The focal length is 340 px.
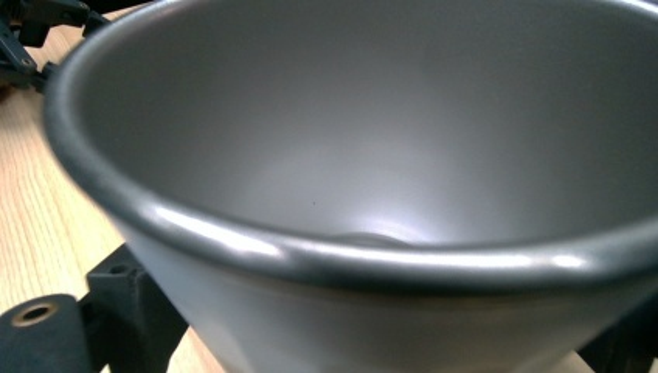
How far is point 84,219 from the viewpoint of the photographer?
0.595ft

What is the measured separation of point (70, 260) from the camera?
6.44 inches

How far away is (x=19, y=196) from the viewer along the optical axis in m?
0.195

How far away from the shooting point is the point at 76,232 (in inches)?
6.91

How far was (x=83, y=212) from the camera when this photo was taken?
0.607ft

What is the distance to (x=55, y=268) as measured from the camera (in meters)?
0.161

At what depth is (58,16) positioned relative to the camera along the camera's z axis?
26.6 centimetres

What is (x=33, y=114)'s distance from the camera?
0.256 m

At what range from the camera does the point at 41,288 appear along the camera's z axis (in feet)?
0.503
